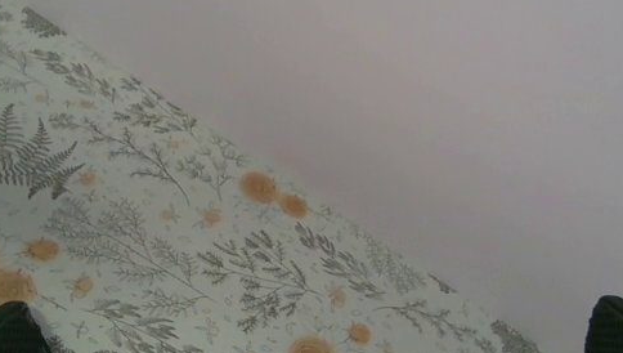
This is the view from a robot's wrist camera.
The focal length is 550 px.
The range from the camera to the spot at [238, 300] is 19 inches.
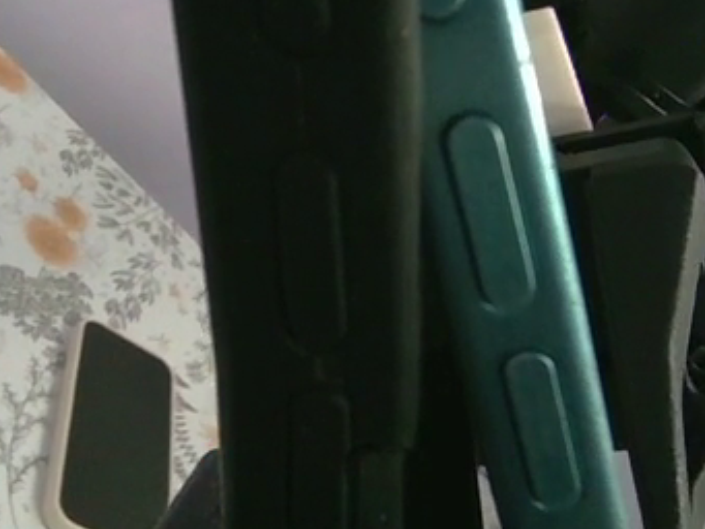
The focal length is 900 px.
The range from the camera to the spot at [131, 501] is 19 inches.
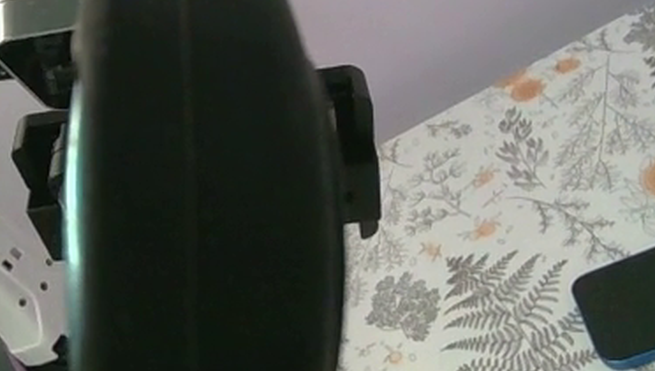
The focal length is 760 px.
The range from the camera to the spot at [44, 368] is 20 inches.
